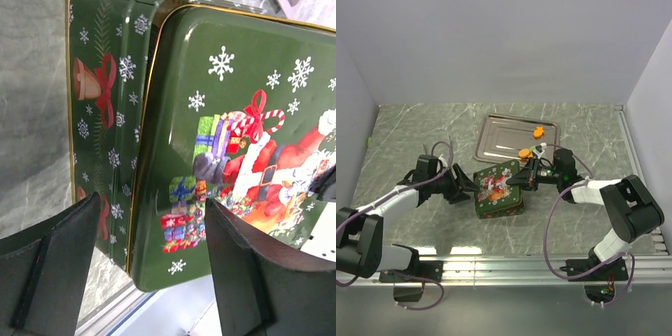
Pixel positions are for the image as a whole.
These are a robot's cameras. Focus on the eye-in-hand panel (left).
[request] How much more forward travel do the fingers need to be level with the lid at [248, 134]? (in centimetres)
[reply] 2.6 cm along the approach axis.
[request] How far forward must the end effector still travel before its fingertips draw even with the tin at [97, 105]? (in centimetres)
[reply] Roughly 3.2 cm ahead of the tips.
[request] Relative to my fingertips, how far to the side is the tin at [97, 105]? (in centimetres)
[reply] Approximately 2.8 cm left.
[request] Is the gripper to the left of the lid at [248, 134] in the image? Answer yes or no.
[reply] Yes.
